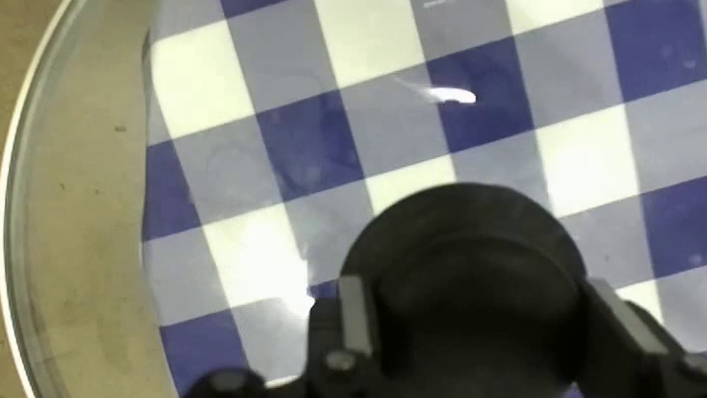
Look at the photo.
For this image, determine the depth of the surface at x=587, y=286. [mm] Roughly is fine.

Roughly 161 mm.

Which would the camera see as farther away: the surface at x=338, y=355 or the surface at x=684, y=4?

The surface at x=684, y=4.

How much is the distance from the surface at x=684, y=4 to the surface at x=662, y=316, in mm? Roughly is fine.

Roughly 146 mm.

